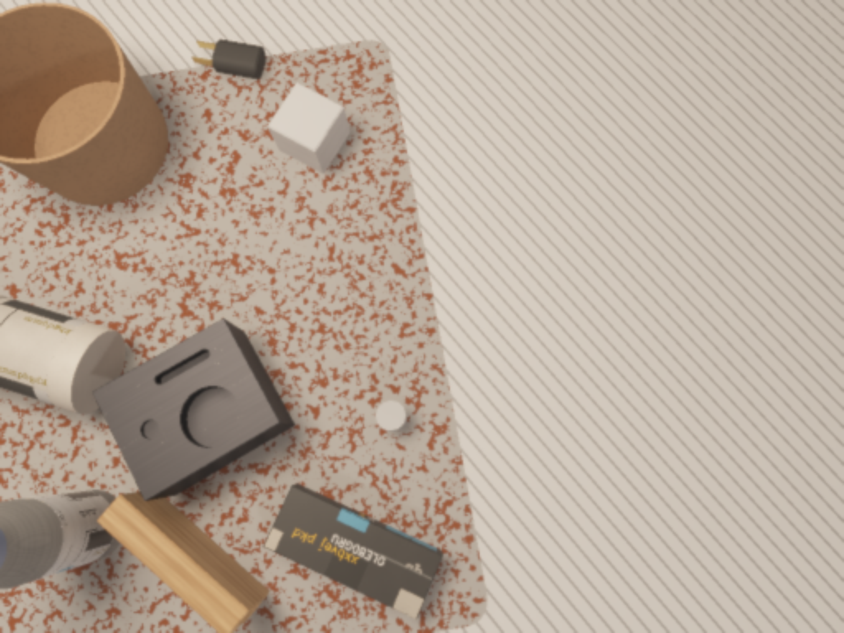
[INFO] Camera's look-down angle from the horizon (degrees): 78°
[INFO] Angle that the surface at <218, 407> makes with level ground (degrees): 0°
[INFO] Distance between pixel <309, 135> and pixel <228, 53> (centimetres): 9.7 cm
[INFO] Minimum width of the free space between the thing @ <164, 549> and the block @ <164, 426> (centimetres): 0.4 cm
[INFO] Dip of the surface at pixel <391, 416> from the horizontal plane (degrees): 0°
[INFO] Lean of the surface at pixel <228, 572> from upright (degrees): 0°
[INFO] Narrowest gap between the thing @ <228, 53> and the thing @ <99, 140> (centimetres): 3.9 cm
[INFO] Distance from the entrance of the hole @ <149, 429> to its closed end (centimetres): 0.5 cm
